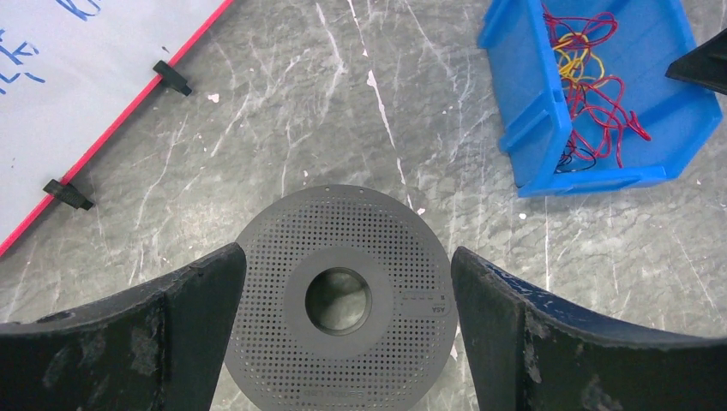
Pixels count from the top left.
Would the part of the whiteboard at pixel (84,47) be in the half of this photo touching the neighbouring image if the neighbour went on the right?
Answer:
No
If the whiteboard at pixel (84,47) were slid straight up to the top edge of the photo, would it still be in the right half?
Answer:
No
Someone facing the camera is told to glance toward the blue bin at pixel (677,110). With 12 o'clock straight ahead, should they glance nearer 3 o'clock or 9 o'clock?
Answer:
9 o'clock
